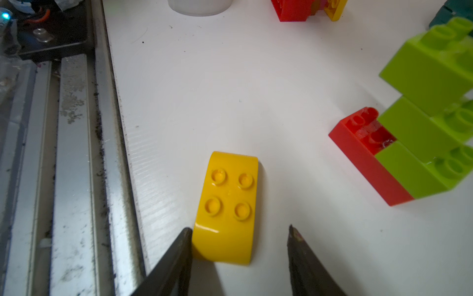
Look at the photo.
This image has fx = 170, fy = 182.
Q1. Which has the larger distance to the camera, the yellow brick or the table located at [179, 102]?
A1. The table lies farther out.

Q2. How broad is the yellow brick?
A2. Somewhere near 3.2 cm.

